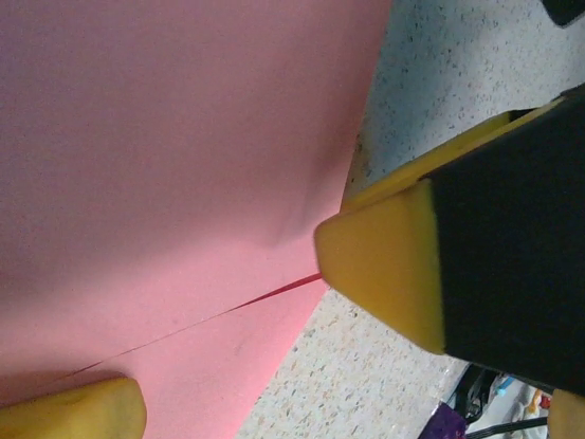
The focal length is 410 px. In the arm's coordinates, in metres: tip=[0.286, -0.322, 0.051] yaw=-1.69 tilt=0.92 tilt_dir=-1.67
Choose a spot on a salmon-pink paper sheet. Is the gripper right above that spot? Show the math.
Salmon-pink paper sheet: pixel (177, 132)
Where the gripper would land: (227, 334)
Gap right in the image ≈ -0.006 m
Gap up in the image ≈ 0.057 m
Image right, in the arm's axes = (cos(yaw), sin(yaw)) = (cos(-1.69), sin(-1.69)) = (-0.119, -0.993)
Image up, in the arm's axes = (-sin(yaw), cos(yaw)) = (0.993, -0.119)
Move = gap right × image right + gap up × image up = -0.006 × (-0.119, -0.993) + 0.057 × (0.993, -0.119) = (0.057, -0.001) m
Goal = tip + move = (0.286, -0.322) + (0.057, -0.001) = (0.343, -0.323) m
Length of the move = √(0.057² + (-0.001)²) = 0.057 m
Lined up (within 0.02 m)? 0.057 ≥ 0.02, so no
